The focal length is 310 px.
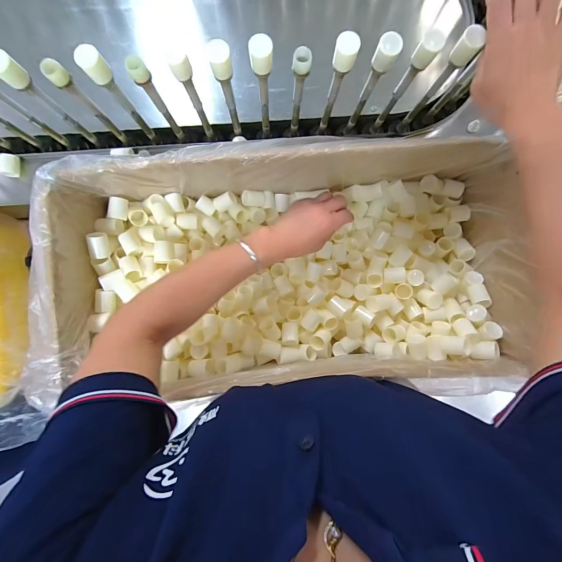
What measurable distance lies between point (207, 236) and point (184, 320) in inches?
8.66

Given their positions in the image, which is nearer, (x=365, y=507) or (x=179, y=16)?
(x=365, y=507)

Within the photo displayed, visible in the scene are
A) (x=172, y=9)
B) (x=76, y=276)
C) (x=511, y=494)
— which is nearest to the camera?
(x=511, y=494)

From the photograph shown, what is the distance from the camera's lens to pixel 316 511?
7.57 inches

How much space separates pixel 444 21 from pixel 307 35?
0.307 meters

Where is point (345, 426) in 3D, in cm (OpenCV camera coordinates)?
(5.1, 11.5, 24.3)

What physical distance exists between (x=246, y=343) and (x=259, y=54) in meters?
0.390

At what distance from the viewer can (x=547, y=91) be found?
319mm

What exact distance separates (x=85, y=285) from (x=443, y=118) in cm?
67.7

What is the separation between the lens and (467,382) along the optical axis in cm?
39.6

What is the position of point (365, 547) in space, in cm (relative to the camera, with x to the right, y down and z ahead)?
(4.6, 14.5, 16.7)

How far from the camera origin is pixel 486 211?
0.472 meters

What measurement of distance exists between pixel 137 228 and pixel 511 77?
52.1 cm

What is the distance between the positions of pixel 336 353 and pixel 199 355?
0.229m

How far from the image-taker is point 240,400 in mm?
272

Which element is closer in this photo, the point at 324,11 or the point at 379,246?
the point at 379,246

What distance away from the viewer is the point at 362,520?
178mm

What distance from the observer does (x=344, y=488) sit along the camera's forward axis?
194 millimetres

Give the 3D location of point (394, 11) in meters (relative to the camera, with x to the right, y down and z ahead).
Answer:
(0.259, -0.618, 0.704)

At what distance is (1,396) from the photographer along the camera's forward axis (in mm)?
558

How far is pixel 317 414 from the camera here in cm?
25.5

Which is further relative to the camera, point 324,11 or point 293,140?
point 324,11

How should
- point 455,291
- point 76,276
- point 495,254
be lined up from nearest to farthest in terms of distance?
point 76,276
point 495,254
point 455,291
